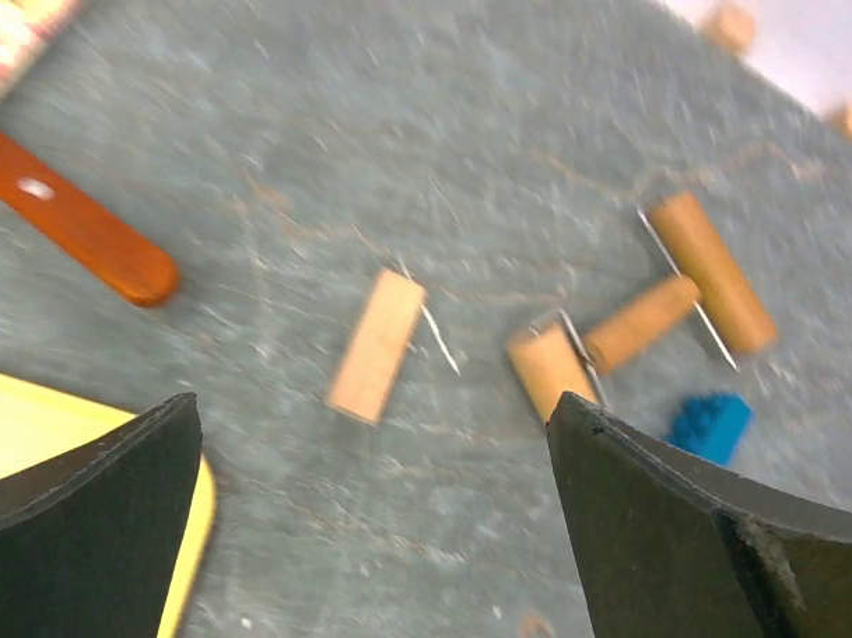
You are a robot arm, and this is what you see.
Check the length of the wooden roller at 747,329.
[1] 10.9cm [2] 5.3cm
[1] 10.9cm
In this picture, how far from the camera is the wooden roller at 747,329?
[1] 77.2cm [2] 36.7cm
[2] 36.7cm
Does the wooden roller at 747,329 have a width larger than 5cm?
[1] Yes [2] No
[2] No
